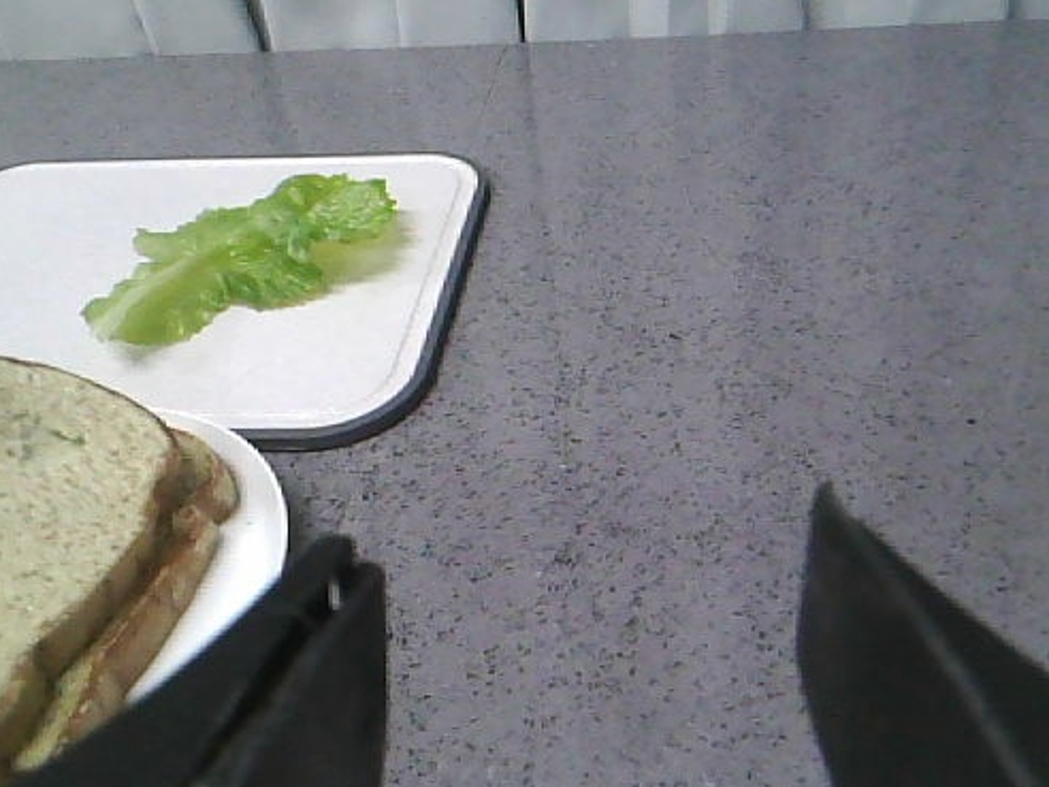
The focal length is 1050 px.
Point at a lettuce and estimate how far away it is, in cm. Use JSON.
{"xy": [256, 254], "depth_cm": 50.2}
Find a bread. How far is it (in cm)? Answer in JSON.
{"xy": [43, 542], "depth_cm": 32.2}
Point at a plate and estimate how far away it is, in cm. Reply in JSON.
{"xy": [252, 553], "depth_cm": 36.0}
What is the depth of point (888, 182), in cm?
56.0
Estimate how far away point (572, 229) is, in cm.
54.5
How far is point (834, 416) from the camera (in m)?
0.413
